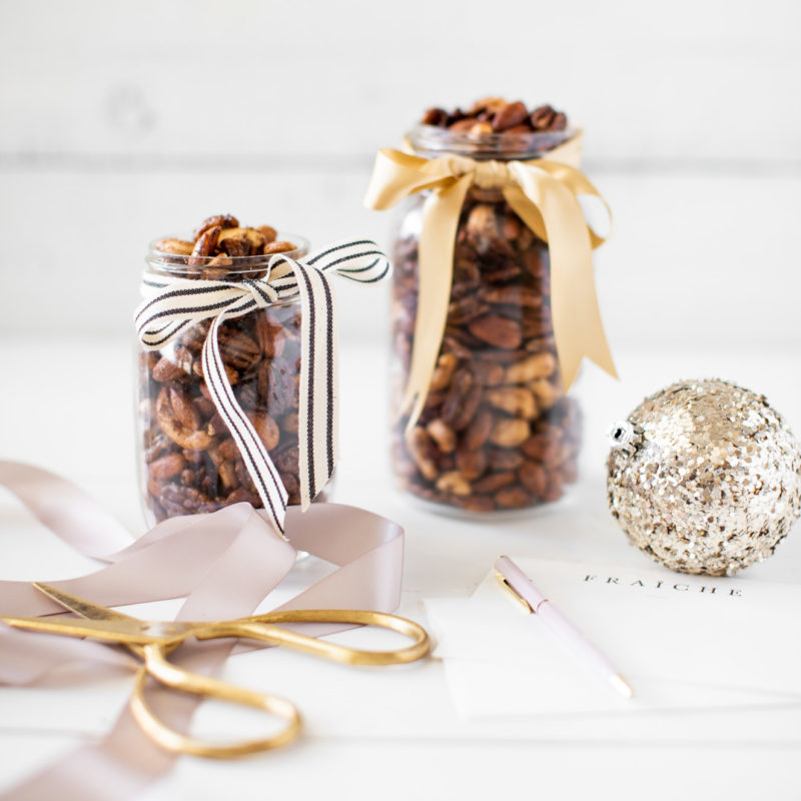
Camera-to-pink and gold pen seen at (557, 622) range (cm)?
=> 57.9 cm
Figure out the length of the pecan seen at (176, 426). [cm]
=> 2.8 cm
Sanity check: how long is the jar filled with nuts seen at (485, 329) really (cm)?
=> 18.4 cm
